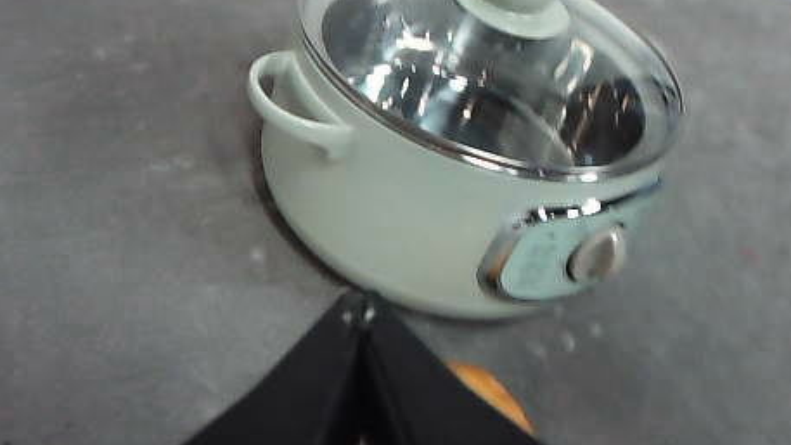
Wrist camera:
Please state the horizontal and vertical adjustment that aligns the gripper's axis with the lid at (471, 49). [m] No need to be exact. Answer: 0.07 m right / 0.03 m down
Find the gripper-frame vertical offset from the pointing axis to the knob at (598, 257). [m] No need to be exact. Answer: 0.12 m down
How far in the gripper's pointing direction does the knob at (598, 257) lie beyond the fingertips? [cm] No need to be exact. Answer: 25 cm
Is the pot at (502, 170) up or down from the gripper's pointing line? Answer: down
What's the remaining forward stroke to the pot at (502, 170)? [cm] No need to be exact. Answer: 24 cm
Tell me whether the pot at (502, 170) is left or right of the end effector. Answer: right
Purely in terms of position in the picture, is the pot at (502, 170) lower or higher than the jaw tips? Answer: higher
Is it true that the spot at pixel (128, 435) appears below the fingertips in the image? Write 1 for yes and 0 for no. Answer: 1
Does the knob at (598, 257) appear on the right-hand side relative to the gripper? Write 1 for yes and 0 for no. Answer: 1
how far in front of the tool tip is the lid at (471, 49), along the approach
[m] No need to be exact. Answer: 0.34 m
